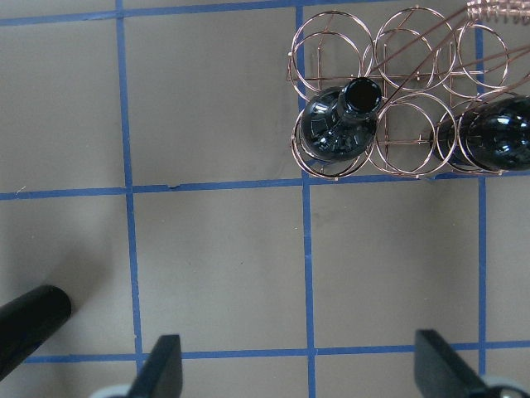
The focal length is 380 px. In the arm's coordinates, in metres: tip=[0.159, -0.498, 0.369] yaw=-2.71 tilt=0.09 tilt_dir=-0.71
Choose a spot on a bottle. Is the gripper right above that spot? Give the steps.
Bottle: pixel (339, 116)
Going straight down, the gripper lands at: (287, 238)
Error right in the image ≈ 0.040 m
Error up in the image ≈ 0.121 m
Image right, in the arm's axes = (cos(yaw), sin(yaw)) = (cos(-2.71), sin(-2.71)) = (-0.908, -0.418)
Image up, in the arm's axes = (-sin(yaw), cos(yaw)) = (0.418, -0.908)
Move = error right × image right + error up × image up = 0.040 × (-0.908, -0.418) + 0.121 × (0.418, -0.908) = (0.014, -0.127) m
New position = tip + move = (0.159, -0.498) + (0.014, -0.127) = (0.173, -0.625) m
Distance to move = √(0.014² + (-0.127)²) = 0.128 m
Lined up (within 0.02 m)? 0.128 ≥ 0.02, so no
